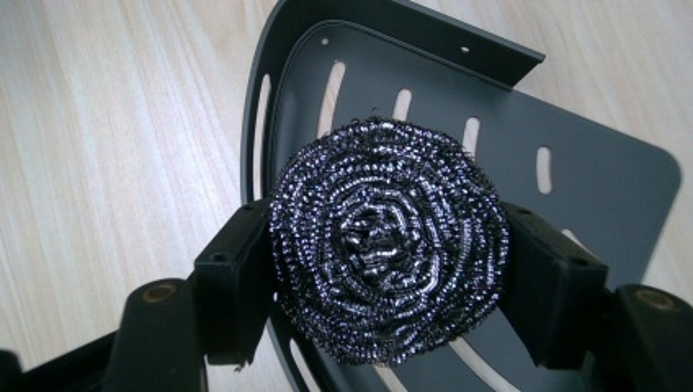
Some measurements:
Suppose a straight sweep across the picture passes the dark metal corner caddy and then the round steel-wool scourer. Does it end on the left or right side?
Left.
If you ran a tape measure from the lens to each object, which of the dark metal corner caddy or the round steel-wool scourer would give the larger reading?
The dark metal corner caddy.
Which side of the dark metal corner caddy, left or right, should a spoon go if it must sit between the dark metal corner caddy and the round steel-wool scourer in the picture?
Left.
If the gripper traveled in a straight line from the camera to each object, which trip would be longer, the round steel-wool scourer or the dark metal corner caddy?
The dark metal corner caddy.
